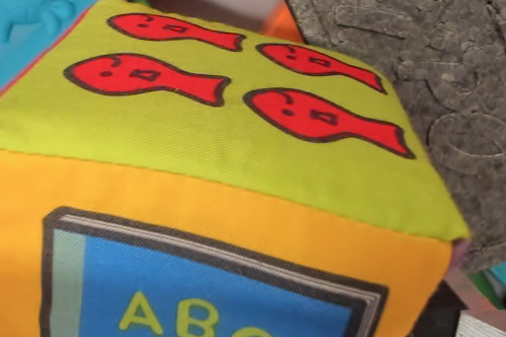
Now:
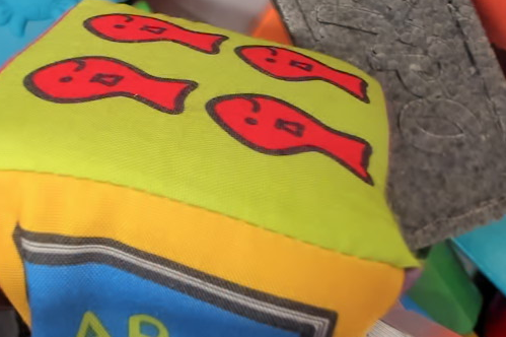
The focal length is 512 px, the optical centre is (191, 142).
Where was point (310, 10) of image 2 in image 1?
[327, 11]
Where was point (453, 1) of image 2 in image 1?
[493, 2]
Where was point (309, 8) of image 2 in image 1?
[326, 9]
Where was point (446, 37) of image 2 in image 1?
[484, 42]
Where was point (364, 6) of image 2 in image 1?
[389, 7]
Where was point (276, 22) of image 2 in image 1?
[288, 26]
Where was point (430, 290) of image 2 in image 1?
hidden
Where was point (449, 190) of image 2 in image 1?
[485, 216]
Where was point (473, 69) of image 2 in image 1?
out of view
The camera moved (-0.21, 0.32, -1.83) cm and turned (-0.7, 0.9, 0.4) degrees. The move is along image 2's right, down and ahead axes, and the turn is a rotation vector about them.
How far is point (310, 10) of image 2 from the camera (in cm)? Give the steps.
In image 1: (327, 11)
Lens distortion: small
Without the rotation = (327, 11) rotated by (0.7, -0.9, -0.4) degrees = (318, 4)
Shift in x = 318 - 310 = 8 px, too small to triangulate
Estimated depth: about 16.1 cm
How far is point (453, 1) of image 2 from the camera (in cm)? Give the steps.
In image 1: (493, 2)
Lens distortion: small
Without the rotation = (493, 2) rotated by (0.7, -0.9, -0.4) degrees = (482, -6)
Shift in x = 482 - 453 = 29 px
Pixels from centre = 482 - 191 = 291 px
Depth = (focal length * move right - pixels from centre * move ahead) / shift = (512 * (-0.21) - 291 * (-1.83)) / 29 = (-107.52 - (-532.53)) / 29 = 425.01 / 29 = 14.7 cm
